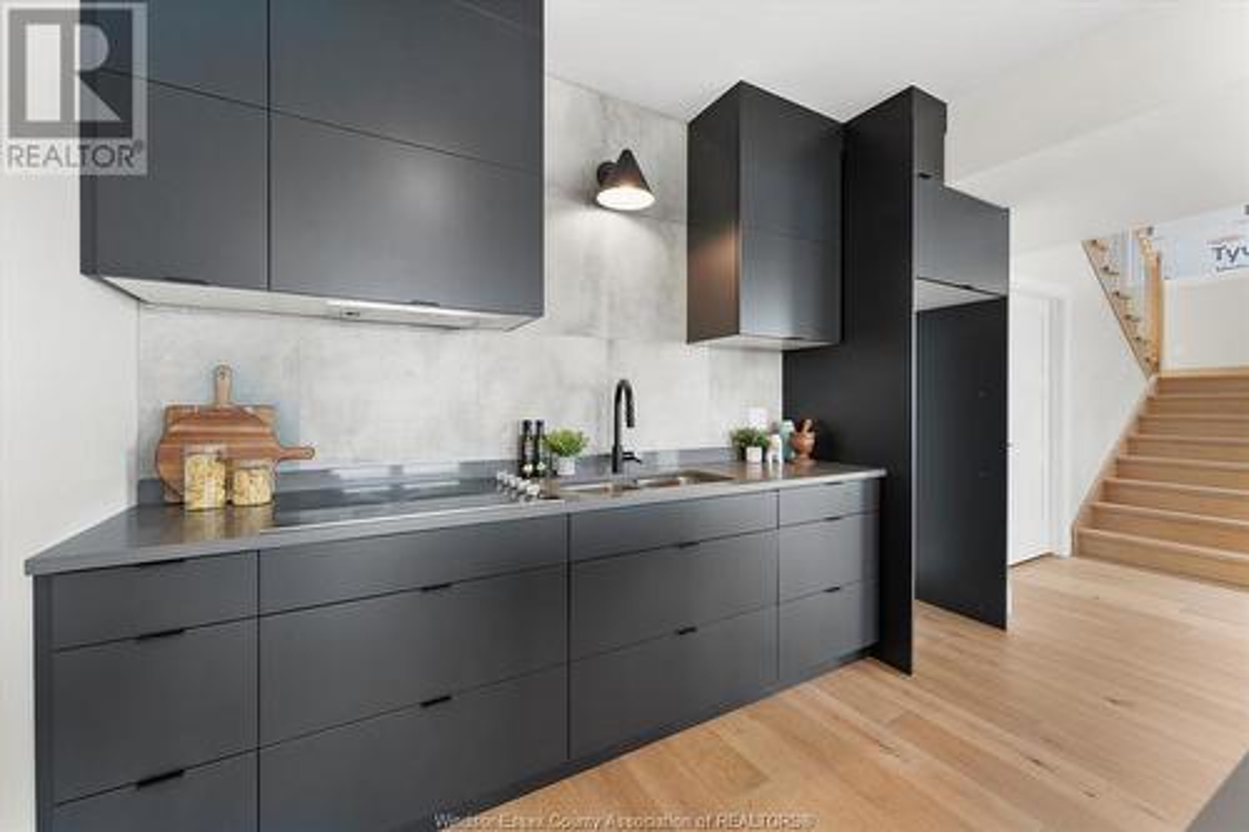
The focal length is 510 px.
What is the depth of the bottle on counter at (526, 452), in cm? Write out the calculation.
Opposite edges: (527, 419), (525, 478)
Real size ≈ 24.3 cm
Size in the image = √((527 - 525)² + (478 - 419)²) = 59 px
Depth = focal length · real size / size in the image = 510 · 24.3 / 59 = 210.1 cm
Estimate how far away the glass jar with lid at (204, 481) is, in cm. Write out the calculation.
Opposite edges: (204, 445), (204, 510)
Real size ≈ 18.6 cm
Size in the image = 510 - 445 = 65 px
Depth = focal length · real size / size in the image = 510 · 18.6 / 65 = 145.9 cm
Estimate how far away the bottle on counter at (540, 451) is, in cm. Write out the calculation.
Opposite edges: (541, 419), (541, 476)
Real size ≈ 23.8 cm
Size in the image = 476 - 419 = 57 px
Depth = focal length · real size / size in the image = 510 · 23.8 / 57 = 212.9 cm
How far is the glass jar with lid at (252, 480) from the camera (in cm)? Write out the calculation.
Opposite edges: (252, 459), (252, 506)
Real size ≈ 14.1 cm
Size in the image = 506 - 459 = 47 px
Depth = focal length · real size / size in the image = 510 · 14.1 / 47 = 153.0 cm
